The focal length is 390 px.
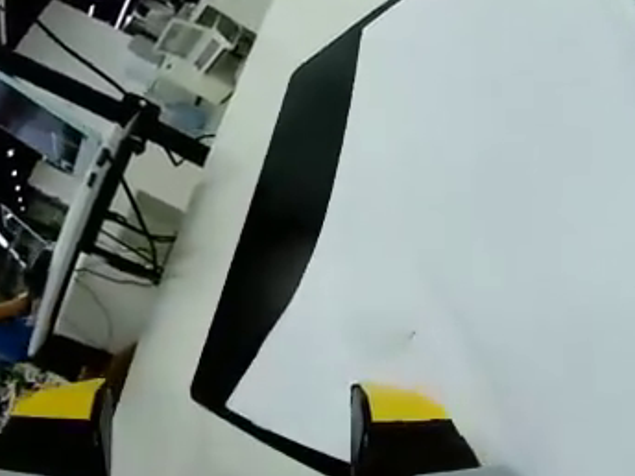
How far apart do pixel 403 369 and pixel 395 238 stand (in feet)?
0.198

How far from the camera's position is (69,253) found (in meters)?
0.345

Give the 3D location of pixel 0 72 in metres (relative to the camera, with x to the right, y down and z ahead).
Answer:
(-0.305, -0.168, 0.267)

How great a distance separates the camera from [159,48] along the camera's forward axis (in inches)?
111.39

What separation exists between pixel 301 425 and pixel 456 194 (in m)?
0.122

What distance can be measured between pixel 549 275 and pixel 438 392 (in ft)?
0.176

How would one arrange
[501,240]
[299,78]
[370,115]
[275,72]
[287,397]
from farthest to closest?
[275,72], [299,78], [370,115], [287,397], [501,240]

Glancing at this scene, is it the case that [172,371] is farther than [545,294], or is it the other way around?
[172,371]

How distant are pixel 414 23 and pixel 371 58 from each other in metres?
0.044

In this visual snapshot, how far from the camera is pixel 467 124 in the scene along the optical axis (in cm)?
16.5

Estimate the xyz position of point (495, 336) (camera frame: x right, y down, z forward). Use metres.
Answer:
(0.061, 0.032, 0.118)

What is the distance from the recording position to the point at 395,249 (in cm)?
17.5

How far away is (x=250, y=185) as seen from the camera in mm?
347

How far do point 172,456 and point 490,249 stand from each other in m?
0.255

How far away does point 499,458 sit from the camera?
0.096 m

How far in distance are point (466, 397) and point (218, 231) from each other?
11.43 inches

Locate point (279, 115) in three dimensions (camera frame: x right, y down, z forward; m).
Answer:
(-0.033, -0.117, 0.359)

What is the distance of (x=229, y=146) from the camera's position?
44.6 cm

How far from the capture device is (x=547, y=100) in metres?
0.131

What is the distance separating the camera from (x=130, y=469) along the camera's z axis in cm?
28.7

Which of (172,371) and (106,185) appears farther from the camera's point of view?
(106,185)

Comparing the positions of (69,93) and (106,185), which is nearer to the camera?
(106,185)

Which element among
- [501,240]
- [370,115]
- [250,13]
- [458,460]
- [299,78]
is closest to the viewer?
[458,460]
